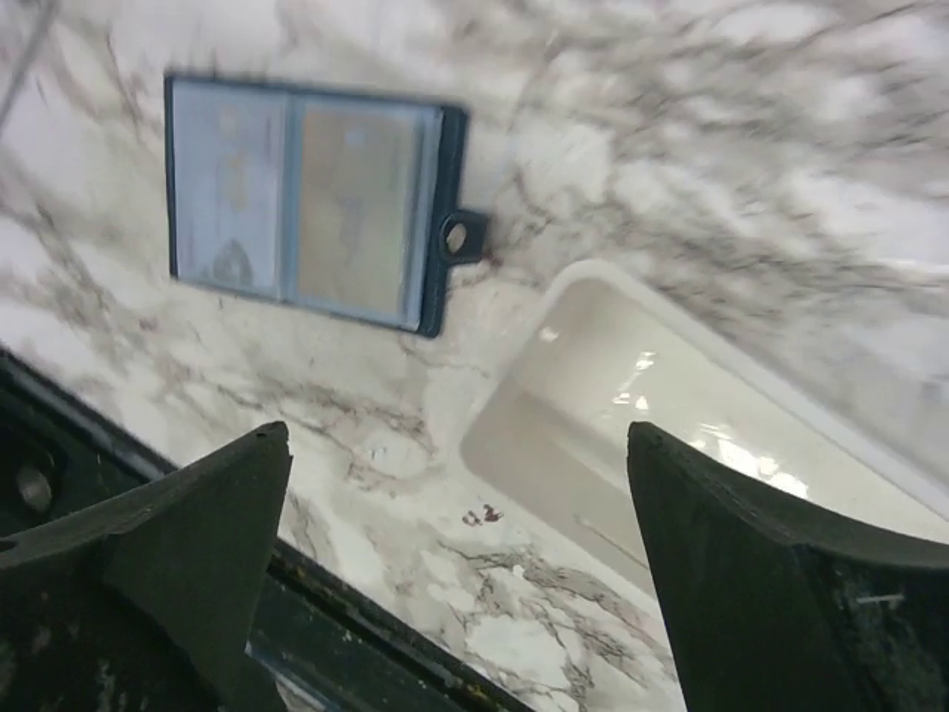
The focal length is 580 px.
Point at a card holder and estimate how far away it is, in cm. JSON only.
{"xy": [315, 196], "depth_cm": 26.5}
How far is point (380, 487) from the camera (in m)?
0.311
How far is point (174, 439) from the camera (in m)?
0.349
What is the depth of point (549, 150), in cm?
24.0
